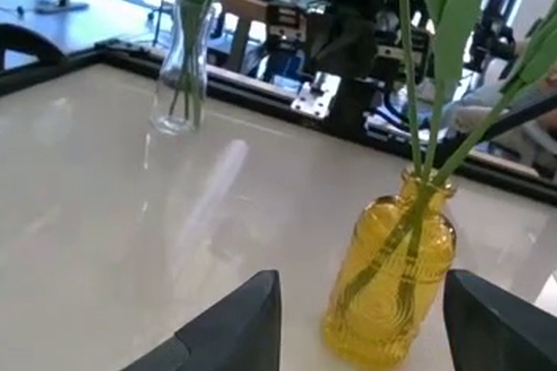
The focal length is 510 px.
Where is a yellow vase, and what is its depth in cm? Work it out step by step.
Location: (390, 280)
Endpoints: (359, 365), (425, 185)
Size in pixels = sqrt((425 - 359)^2 + (365 - 185)^2) = 192 px
Actual size ≈ 12.6 cm
Depth = focal length * actual size / size in pixels = 510 * 12.6 / 192 = 33.5 cm
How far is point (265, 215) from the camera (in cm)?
48.4
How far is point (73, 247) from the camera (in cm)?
36.1
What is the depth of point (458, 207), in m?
0.642
